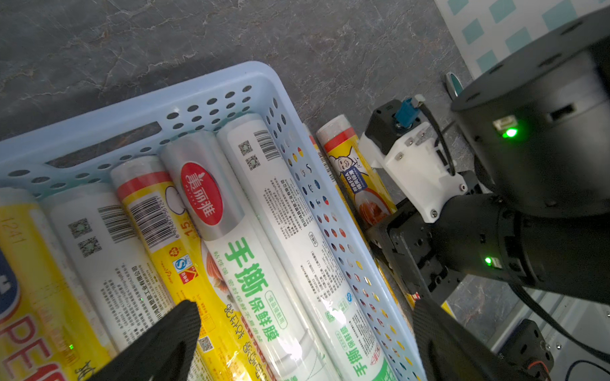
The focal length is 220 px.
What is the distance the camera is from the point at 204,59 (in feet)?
0.792

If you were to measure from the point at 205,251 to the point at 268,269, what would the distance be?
5.4 centimetres

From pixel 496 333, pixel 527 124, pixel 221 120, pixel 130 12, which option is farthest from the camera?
pixel 496 333

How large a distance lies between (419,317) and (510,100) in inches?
3.77

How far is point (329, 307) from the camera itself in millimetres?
199

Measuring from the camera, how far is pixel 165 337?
7.5cm

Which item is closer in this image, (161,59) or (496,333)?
(161,59)

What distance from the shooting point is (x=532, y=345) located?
0.312 meters

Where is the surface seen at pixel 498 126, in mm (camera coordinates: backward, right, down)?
(-105, 90, -28)

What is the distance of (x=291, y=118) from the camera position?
0.580ft

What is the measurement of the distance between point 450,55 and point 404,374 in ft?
1.452

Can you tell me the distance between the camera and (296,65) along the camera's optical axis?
27.8 cm

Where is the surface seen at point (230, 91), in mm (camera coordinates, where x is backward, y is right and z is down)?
(-168, -56, -70)

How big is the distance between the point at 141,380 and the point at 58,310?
10.4cm

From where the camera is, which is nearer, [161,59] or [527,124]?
[527,124]

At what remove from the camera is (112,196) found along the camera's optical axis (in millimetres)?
168

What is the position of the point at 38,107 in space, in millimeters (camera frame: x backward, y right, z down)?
(-189, -231, -67)

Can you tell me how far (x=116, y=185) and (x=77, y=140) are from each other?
48mm

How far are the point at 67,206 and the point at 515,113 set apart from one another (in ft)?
0.854

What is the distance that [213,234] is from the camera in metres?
0.180

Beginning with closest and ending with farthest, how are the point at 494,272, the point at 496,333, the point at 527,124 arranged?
the point at 527,124 → the point at 494,272 → the point at 496,333

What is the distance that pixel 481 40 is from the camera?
1.374ft
